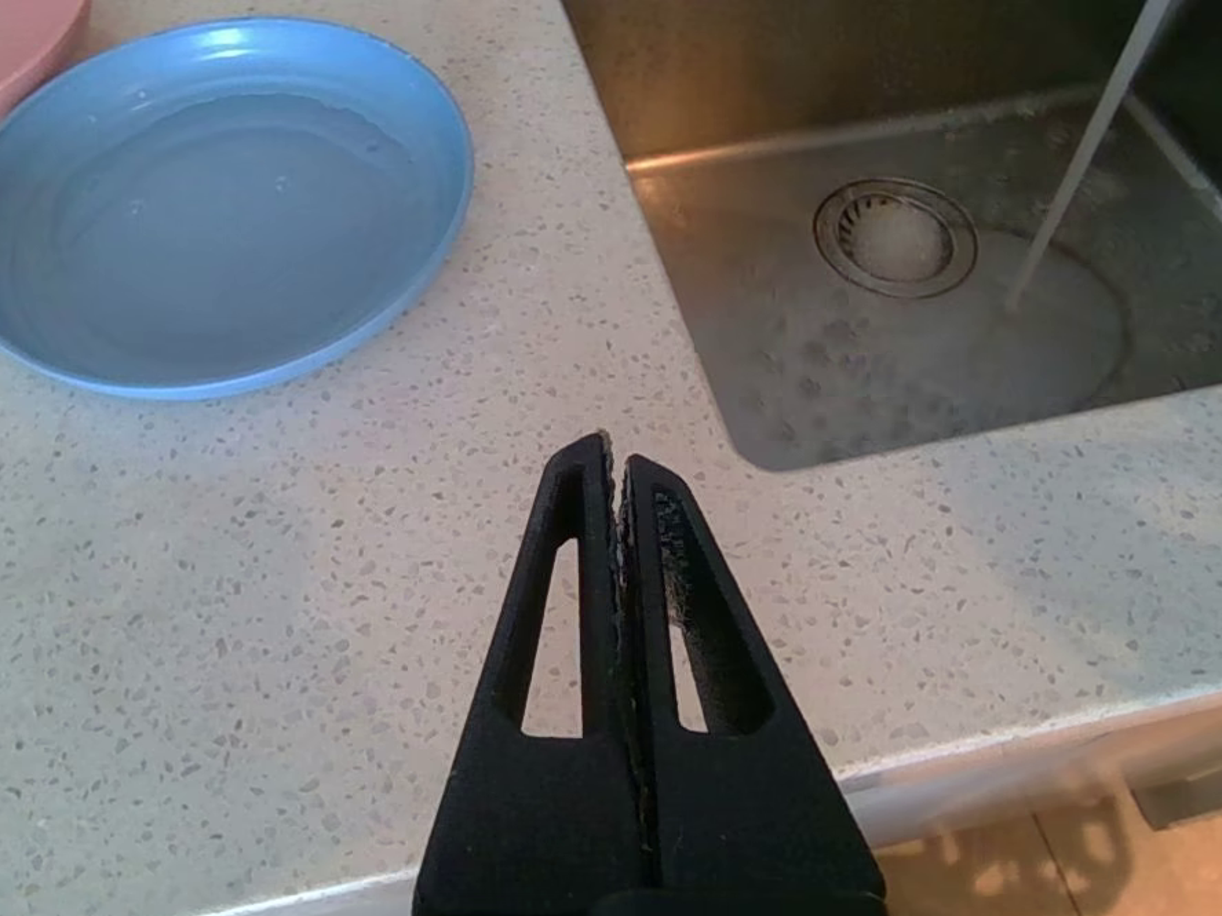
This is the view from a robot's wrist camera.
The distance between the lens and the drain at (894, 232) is 616 mm.
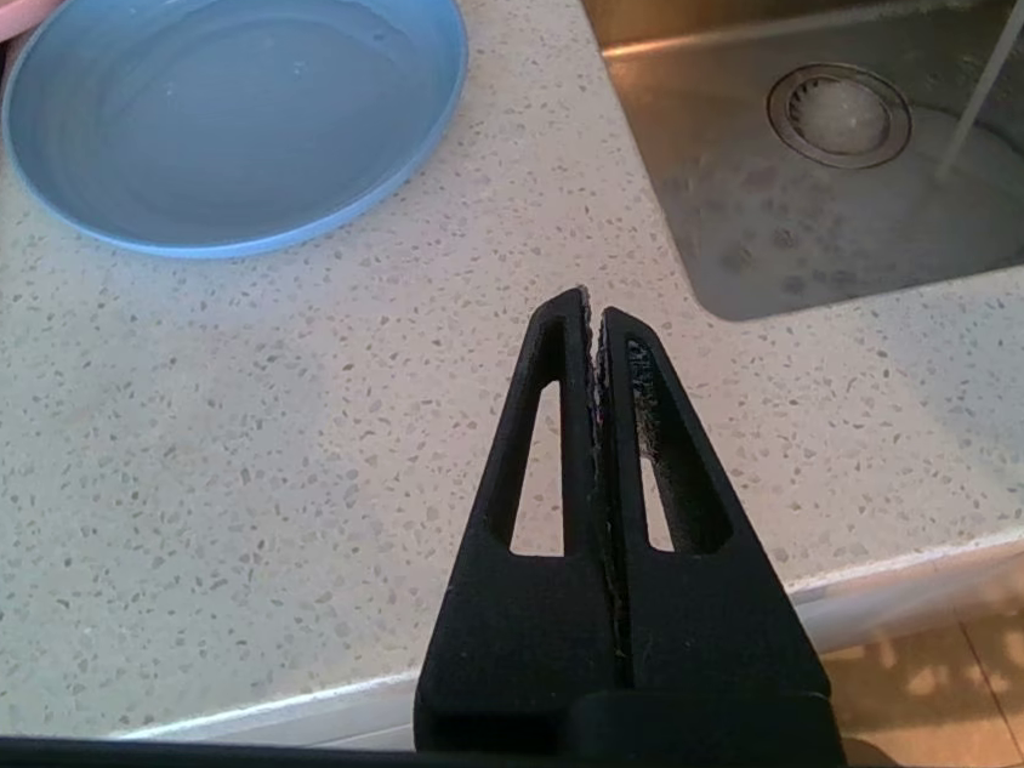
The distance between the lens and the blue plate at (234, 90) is 377 mm.
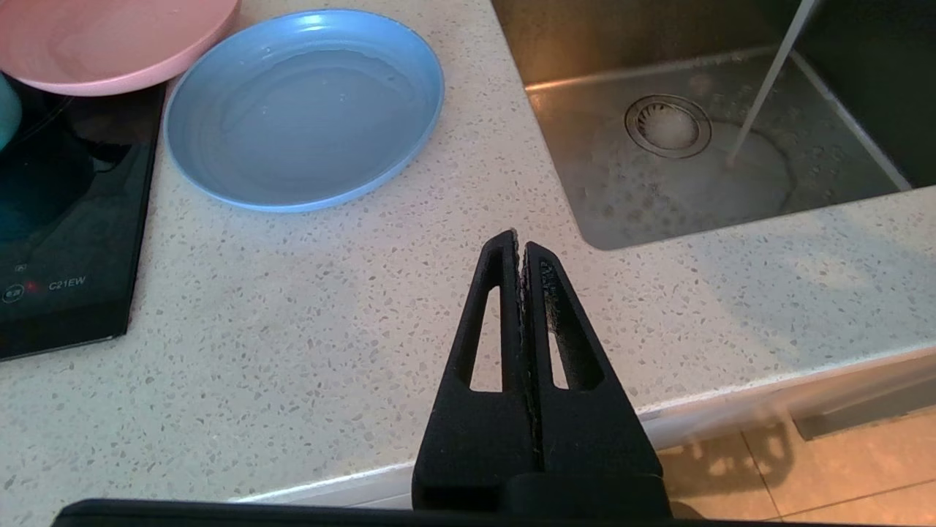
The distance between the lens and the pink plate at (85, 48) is 404 mm.
